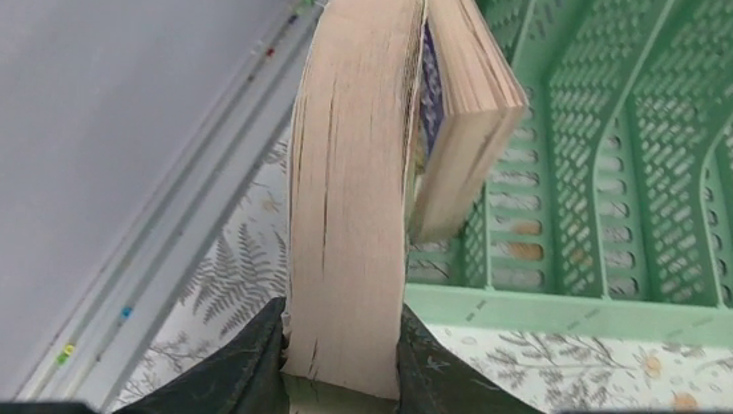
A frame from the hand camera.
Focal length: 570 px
- closer one? the point at (626, 202) / the point at (389, 224)
- The point at (389, 224).
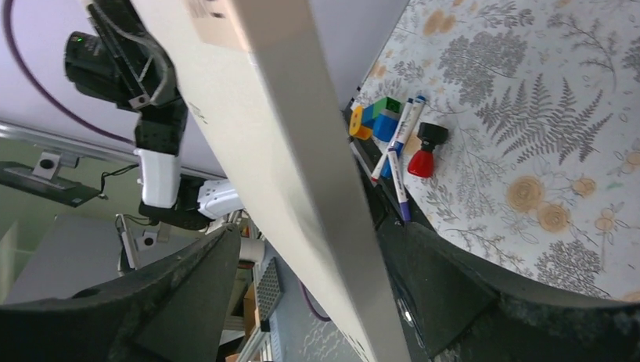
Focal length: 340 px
- closer one? the point at (465, 50) / the point at (23, 19)
- The point at (465, 50).
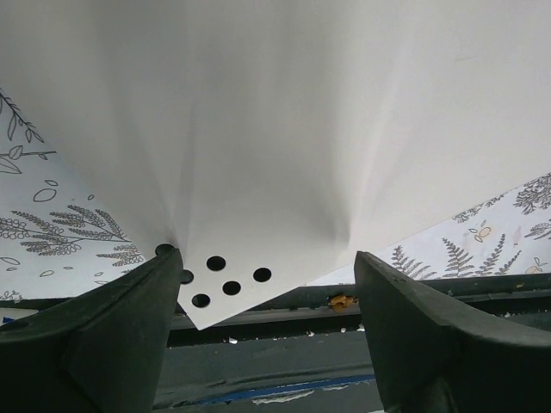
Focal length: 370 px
- closer one? the point at (332, 58) / the point at (515, 260)
- The point at (332, 58).
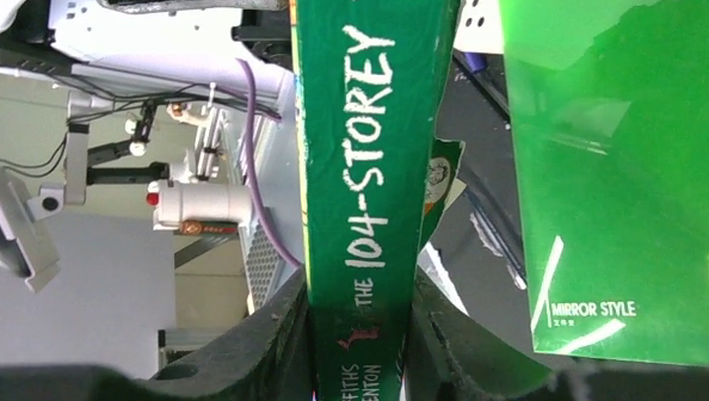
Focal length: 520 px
- closer one? the point at (369, 382) / the point at (173, 340)
- The point at (369, 382).
